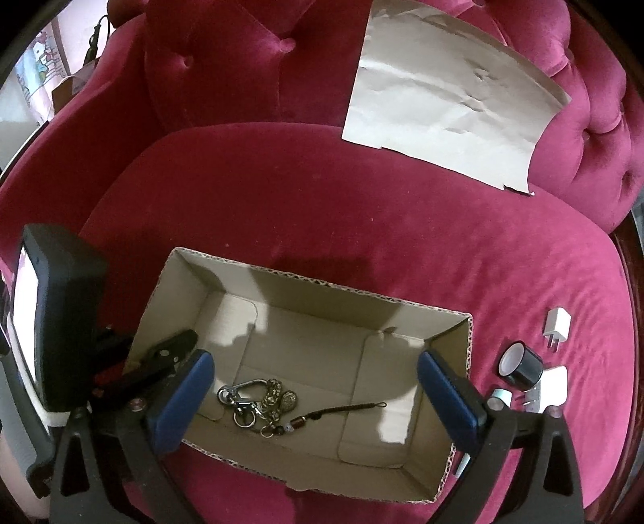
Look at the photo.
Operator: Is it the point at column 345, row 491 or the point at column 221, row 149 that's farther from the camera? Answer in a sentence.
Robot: Given the point at column 345, row 491 and the point at column 221, row 149, the farther one from the lens is the point at column 221, row 149.
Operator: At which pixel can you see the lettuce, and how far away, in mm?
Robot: I can't spot any lettuce.
